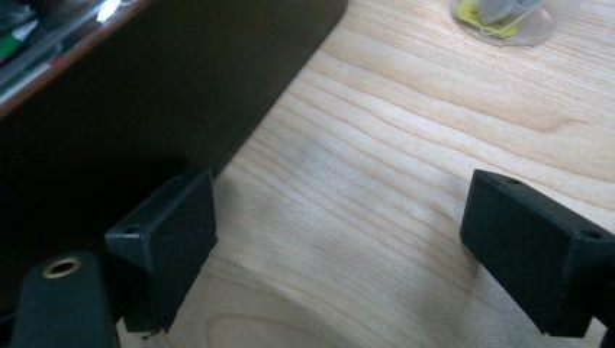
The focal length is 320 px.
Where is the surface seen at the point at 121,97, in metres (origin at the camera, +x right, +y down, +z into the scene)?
(-0.036, -0.015, 0.061)

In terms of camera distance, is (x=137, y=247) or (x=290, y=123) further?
(x=290, y=123)

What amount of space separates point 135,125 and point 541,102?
0.145 m

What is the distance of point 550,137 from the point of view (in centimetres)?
11.8

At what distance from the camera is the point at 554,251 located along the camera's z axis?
0.200 ft

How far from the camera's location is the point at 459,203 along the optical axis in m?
0.106

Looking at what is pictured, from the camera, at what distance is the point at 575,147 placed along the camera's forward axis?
116mm

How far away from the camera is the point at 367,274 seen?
0.095 m

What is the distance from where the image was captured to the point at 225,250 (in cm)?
9.9

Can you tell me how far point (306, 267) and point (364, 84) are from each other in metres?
0.078

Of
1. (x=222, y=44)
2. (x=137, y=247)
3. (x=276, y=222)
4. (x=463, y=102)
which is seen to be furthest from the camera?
(x=463, y=102)

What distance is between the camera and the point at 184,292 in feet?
0.225

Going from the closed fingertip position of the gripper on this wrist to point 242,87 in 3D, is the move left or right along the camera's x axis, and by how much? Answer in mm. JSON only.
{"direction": "left", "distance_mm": 29}

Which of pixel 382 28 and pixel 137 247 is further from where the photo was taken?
pixel 382 28

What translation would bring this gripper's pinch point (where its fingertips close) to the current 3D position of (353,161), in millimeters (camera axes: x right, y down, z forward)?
(8, -11, 1)

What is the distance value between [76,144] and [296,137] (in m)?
0.073

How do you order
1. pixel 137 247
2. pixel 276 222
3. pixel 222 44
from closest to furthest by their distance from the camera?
1. pixel 137 247
2. pixel 222 44
3. pixel 276 222

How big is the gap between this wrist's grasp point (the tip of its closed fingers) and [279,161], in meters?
0.022

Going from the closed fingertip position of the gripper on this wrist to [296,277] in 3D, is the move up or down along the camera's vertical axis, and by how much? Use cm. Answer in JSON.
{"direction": "down", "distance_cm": 2.5}

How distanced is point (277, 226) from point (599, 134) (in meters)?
0.125

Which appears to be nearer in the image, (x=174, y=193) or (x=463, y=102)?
(x=174, y=193)

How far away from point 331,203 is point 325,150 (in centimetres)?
2.1

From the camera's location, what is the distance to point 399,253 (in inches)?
3.87

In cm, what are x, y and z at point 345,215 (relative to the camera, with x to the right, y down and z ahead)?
(1.3, 1.4, 10.4)

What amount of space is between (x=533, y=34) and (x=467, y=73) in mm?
41

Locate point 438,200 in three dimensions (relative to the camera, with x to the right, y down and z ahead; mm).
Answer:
(45, 9, 106)

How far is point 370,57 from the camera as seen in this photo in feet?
0.453
